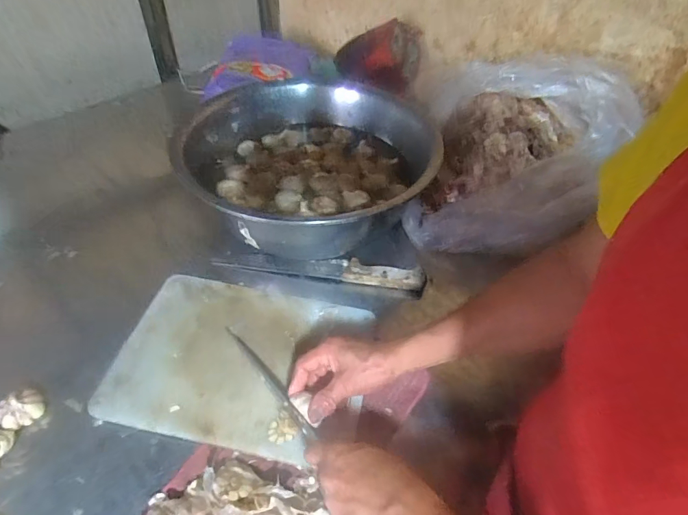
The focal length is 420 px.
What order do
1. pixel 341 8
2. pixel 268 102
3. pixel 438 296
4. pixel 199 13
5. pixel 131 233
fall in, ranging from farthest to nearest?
pixel 199 13 > pixel 341 8 > pixel 268 102 > pixel 131 233 > pixel 438 296

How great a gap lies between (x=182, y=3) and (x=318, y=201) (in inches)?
42.02

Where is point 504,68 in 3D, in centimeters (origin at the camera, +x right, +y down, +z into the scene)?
(29.7, -34.8, 77.0)

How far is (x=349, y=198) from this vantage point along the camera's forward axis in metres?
0.74

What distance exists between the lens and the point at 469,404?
1.795 ft

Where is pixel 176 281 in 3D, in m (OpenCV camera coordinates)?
(-0.267, 0.038, 0.665)

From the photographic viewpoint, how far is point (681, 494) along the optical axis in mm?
188

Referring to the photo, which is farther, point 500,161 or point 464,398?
point 500,161

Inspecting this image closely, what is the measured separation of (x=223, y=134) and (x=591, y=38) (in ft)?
2.50

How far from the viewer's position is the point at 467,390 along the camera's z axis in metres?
0.56

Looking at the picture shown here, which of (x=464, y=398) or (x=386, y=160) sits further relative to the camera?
(x=386, y=160)

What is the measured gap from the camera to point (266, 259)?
72.1 cm

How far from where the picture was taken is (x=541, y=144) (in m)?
0.79

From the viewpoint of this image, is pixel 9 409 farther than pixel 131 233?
No

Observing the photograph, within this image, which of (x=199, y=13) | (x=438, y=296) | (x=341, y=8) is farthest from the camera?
(x=199, y=13)

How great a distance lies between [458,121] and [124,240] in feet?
2.16

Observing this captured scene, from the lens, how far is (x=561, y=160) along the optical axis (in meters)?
0.72

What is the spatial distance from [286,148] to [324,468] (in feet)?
1.99

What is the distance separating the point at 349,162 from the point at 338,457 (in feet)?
1.81

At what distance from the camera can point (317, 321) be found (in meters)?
0.63

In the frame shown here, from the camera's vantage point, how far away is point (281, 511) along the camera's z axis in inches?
17.38

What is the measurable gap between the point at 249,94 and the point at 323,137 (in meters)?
0.17

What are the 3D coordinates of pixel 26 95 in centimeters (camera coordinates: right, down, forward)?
(-78.8, -40.2, 103.5)
